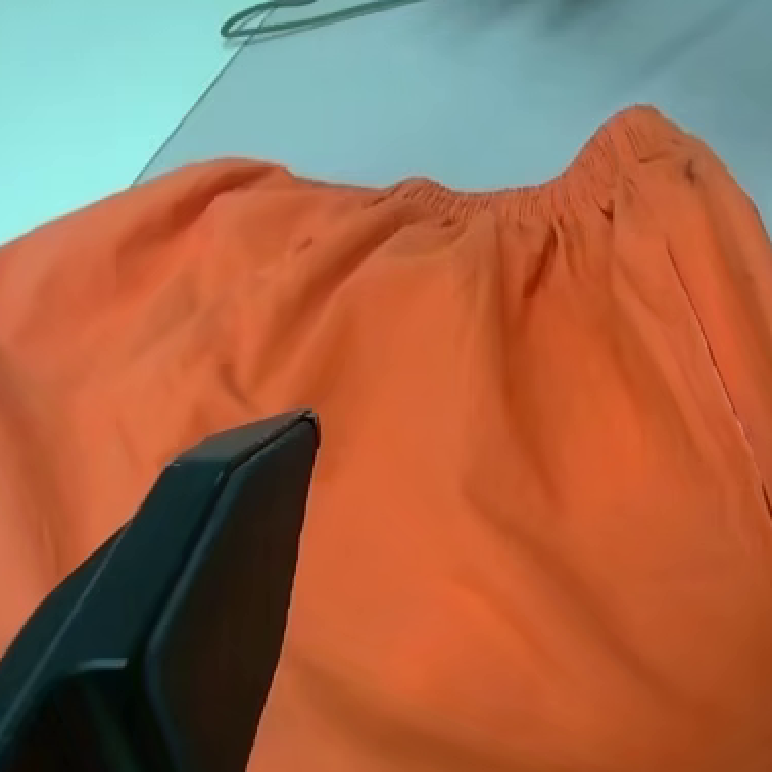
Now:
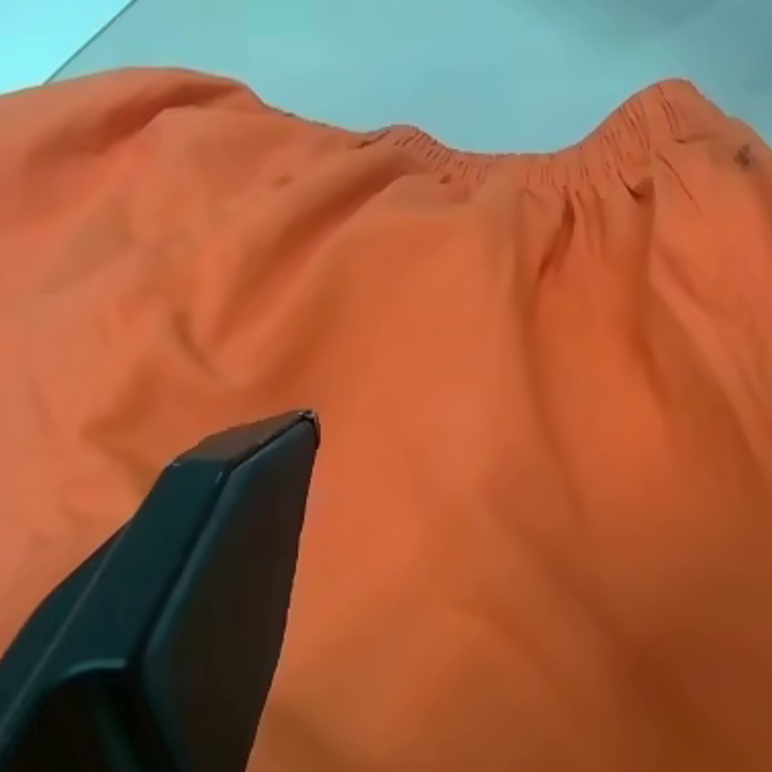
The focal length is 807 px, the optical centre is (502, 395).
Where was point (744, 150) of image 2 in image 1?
[689, 164]
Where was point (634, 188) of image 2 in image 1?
[605, 209]
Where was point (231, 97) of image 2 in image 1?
[267, 177]
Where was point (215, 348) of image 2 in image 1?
[254, 389]
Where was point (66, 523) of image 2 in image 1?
hidden
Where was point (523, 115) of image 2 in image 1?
[526, 150]
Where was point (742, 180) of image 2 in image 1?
[689, 192]
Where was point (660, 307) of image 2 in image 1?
[621, 314]
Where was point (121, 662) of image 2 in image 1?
on the gripper
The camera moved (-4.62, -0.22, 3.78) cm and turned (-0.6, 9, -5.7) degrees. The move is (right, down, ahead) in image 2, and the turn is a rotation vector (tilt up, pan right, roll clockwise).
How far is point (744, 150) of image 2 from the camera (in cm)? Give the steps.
Match in image 1: (689, 164)
Lens distortion: small
Without the rotation = (689, 164) rotated by (0.6, -9, 5.7) degrees = (581, 174)
Parallax in x = 581 - 744 = -163 px
Pixels from centre = 581 - 502 = 79 px
Depth = (focal length * move right - pixels from centre * move ahead) / parallax = (807 * (-4.62) - 79 * 3.78) / (-163) = (-3728.34 - 298.62) / (-163) = -4026.96 / (-163) = 24.7 cm
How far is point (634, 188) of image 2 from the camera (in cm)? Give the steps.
Match in image 1: (605, 209)
Lens distortion: small
Without the rotation = (605, 209) rotated by (0.6, -9, 5.7) degrees = (496, 207)
Parallax in x = 496 - 634 = -138 px
Pixels from centre = 496 - 502 = -6 px
Depth = (focal length * move right - pixels from centre * move ahead) / parallax = (807 * (-4.62) - (-6) * 3.78) / (-138) = (-3728.34 - (-22.68)) / (-138) = -3705.66 / (-138) = 26.9 cm
